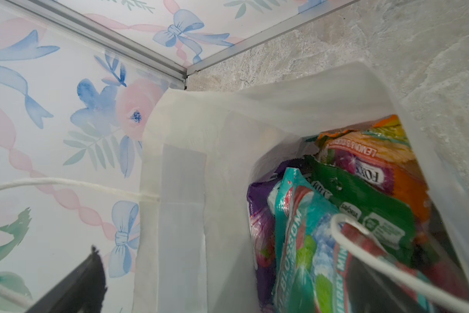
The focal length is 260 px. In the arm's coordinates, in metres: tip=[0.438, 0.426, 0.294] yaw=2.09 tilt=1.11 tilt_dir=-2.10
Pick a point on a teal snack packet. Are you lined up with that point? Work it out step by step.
Teal snack packet: at (300, 251)
Where the gripper would land if lowered vertically: (327, 260)
Gap right in the picture: about -0.027 m
Gap up in the picture: about 0.004 m
Picture right, in the arm's axes = (cos(yaw), sin(yaw)) = (cos(2.09), sin(2.09)) = (-0.496, 0.868)
Picture up, in the arm's axes = (-sin(yaw), cos(yaw)) = (-0.868, -0.496)
Move = gap right * picture right + gap up * picture up = -0.027 * (-0.496, 0.868) + 0.004 * (-0.868, -0.496) = (0.010, -0.025) m
Goal = tip + move = (0.438, 0.426) + (0.010, -0.025) = (0.448, 0.401) m
Length of the move = sqrt(0.010^2 + (-0.025)^2) = 0.027 m
Lined up (within 0.02 m)? 0.027 >= 0.02, so no
